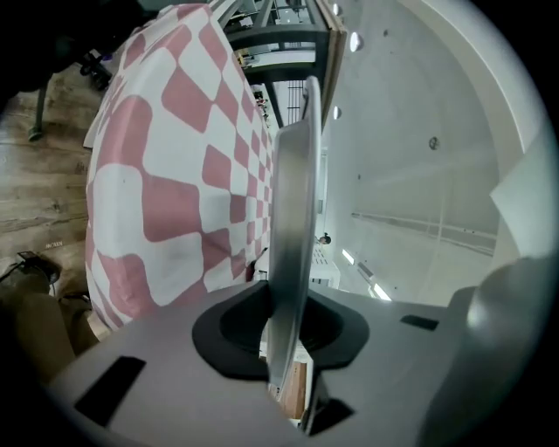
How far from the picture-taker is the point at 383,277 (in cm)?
296.0

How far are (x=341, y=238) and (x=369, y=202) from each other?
2267 mm

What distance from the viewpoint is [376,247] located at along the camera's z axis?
357.9cm

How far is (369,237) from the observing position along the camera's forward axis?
4.026 meters

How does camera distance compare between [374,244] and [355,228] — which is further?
[355,228]

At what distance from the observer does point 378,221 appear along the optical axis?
346.1cm

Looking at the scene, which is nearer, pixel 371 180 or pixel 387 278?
pixel 387 278

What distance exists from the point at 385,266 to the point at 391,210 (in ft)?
5.148

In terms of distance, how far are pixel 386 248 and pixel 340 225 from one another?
9.195ft

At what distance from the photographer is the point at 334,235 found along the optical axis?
19.462 ft

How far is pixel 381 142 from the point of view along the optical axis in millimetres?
3263

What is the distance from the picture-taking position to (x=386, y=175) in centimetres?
321.4

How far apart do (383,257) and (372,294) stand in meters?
1.212

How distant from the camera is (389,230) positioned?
9.723 feet

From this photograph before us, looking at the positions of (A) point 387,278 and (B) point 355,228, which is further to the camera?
(B) point 355,228

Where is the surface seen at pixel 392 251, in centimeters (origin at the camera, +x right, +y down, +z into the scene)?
(300.4, 81.3, 276.4)

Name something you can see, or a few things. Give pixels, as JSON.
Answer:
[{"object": "tray", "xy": [293, 218]}]

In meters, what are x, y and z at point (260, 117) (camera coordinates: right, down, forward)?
(-0.058, -0.351, 0.381)
